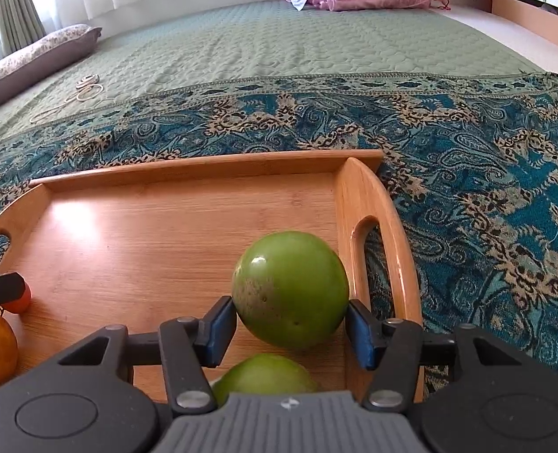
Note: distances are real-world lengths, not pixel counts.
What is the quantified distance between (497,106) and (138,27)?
1.562m

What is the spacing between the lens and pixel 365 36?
642 millimetres

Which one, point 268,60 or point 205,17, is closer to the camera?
point 268,60

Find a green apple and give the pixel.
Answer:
(290, 288)

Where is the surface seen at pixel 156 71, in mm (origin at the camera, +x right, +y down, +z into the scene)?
(-263, -328, 614)

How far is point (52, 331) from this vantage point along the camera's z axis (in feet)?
0.624

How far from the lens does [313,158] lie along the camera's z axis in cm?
26.8

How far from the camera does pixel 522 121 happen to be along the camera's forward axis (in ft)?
1.064

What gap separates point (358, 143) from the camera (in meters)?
0.299

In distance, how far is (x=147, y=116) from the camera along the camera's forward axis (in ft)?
1.397

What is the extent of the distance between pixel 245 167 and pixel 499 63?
585 millimetres

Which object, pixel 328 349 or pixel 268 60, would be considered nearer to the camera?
pixel 328 349

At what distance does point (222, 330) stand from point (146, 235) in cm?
16.5

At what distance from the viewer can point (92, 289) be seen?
0.214 meters

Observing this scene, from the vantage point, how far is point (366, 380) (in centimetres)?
13.1

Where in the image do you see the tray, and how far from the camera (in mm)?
(162, 225), 252 mm

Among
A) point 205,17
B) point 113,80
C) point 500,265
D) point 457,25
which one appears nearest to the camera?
point 500,265

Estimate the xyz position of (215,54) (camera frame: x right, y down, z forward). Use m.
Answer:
(-0.141, -0.375, 0.643)

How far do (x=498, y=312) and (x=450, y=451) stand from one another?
0.564 ft
